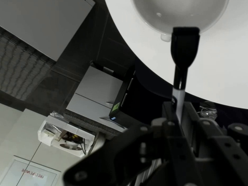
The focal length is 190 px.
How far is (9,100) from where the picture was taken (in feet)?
13.055

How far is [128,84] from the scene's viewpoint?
4.914ft

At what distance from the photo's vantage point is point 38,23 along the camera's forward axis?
3.154 feet

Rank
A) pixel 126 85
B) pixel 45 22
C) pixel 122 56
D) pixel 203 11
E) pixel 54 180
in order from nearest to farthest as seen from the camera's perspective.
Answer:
pixel 203 11
pixel 45 22
pixel 126 85
pixel 122 56
pixel 54 180

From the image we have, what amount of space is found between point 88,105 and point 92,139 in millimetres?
291

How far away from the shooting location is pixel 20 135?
3948 mm

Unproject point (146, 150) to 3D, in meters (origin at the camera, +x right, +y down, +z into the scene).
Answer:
(0.014, 0.036, 0.120)

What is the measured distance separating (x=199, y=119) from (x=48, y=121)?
5.463 feet

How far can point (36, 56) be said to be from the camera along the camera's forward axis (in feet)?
3.188

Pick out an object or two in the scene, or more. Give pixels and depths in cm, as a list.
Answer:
- brush (180, 74): 15.1 cm

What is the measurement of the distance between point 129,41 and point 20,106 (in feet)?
13.580

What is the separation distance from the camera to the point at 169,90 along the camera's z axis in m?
1.025

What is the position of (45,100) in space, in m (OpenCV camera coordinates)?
(-1.278, 0.123, 3.301)

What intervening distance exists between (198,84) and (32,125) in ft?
13.624

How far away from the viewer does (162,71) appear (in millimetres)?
486

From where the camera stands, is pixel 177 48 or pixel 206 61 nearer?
pixel 177 48

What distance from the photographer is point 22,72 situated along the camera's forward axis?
1.165 metres

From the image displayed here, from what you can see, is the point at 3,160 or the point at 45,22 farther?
the point at 3,160
